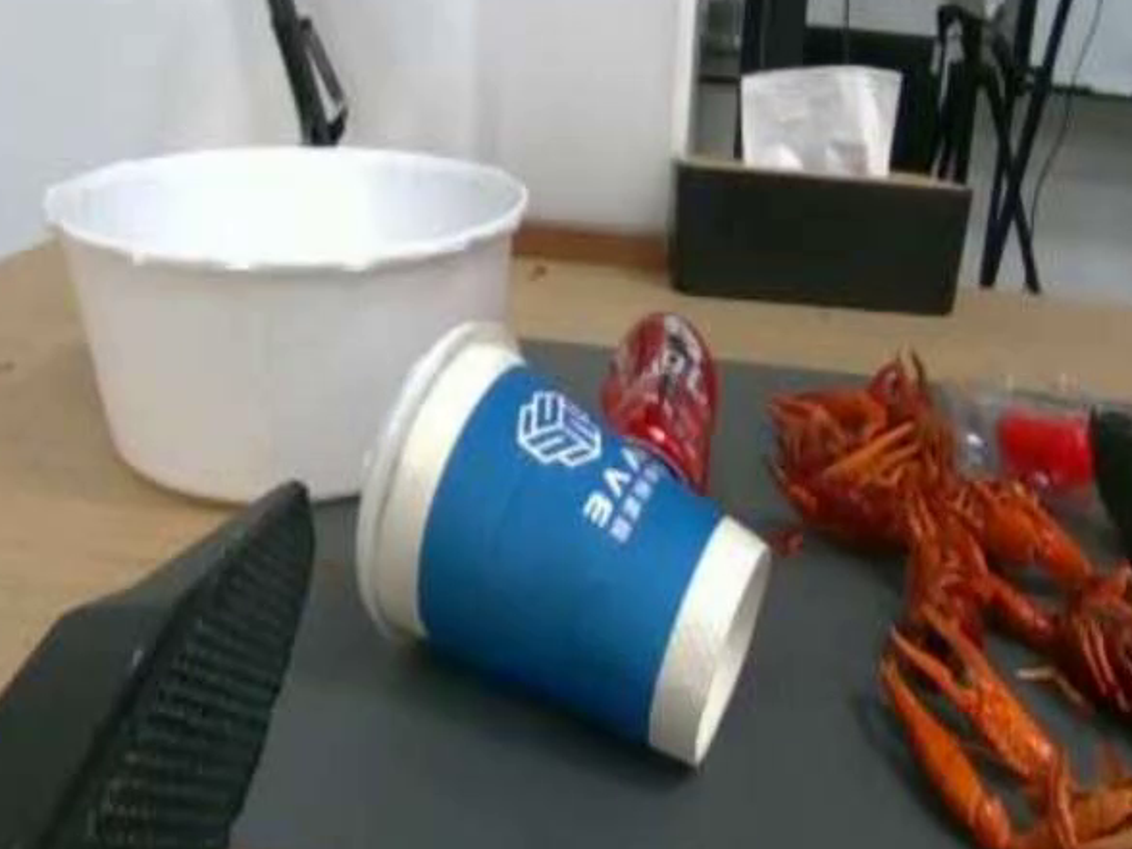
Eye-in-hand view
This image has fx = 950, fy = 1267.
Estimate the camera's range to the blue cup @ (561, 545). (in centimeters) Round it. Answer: 28 cm
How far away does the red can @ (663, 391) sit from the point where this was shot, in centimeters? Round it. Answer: 37 cm
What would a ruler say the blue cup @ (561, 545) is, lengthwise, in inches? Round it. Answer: 5 in
